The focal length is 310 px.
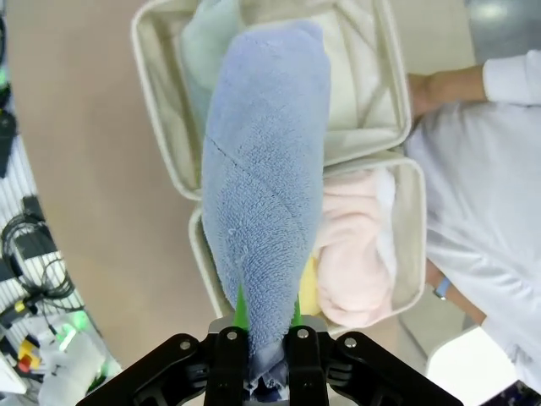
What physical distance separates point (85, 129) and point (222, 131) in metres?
0.357

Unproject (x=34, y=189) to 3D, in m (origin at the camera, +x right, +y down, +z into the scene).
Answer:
(-0.531, -0.046, 0.542)

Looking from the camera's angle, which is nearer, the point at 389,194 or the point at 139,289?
the point at 389,194

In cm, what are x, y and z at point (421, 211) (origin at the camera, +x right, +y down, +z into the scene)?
(19.2, 0.1, 35.8)

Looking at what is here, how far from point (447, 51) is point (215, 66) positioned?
1.491 meters

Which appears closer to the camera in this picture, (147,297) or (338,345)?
(338,345)

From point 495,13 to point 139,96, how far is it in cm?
206.8

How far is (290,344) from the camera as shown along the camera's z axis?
0.096 meters

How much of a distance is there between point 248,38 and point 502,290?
0.455 m

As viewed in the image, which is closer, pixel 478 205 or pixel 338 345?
pixel 338 345

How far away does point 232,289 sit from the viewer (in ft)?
0.434

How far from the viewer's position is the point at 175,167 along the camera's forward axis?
30.3 centimetres

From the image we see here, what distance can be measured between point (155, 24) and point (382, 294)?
43.3 centimetres

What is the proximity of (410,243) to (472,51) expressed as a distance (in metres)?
1.501

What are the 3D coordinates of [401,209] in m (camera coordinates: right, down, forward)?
(0.186, -0.001, 0.409)

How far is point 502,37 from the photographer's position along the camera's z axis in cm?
127.0

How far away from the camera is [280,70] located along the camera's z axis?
0.554 feet

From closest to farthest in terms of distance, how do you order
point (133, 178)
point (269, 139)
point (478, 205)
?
1. point (269, 139)
2. point (478, 205)
3. point (133, 178)

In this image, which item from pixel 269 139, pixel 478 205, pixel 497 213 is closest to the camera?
pixel 269 139

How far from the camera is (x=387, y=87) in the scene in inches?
14.19

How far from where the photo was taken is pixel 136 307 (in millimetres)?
502

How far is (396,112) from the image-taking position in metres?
0.350

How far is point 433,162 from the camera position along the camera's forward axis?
43.9 centimetres
